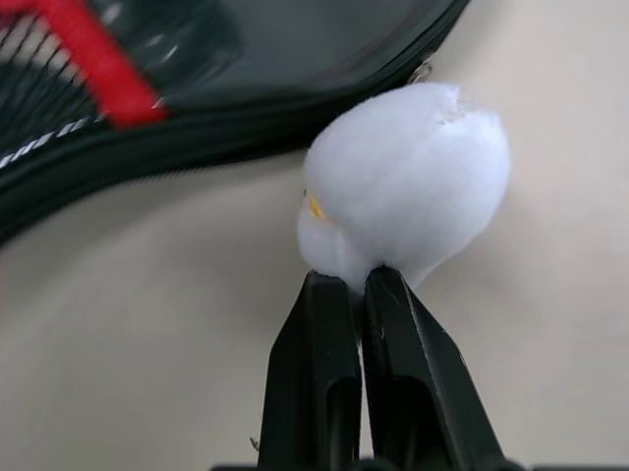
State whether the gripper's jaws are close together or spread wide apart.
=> Close together
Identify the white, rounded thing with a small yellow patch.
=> It is a soft, fluffy object that looks like a small plush charm.
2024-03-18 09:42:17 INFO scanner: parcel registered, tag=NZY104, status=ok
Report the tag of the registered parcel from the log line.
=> NZY104
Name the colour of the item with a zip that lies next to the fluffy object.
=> Dark green or black, with red
In this picture, how far from the camera is the small white fluffy charm at (x=408, y=182)? Give it in inches.
=> 2.8
How much distance lies between the surface at (x=387, y=257) and the small white fluffy charm at (x=408, y=182), point to point? Give it in inches.
=> 0.6
Report the point-to-point distance between the surface at (x=435, y=182) and the surface at (x=314, y=338). Give it in inches.
=> 1.4
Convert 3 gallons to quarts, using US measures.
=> 3 US gallons is equal to 12 US quarts.
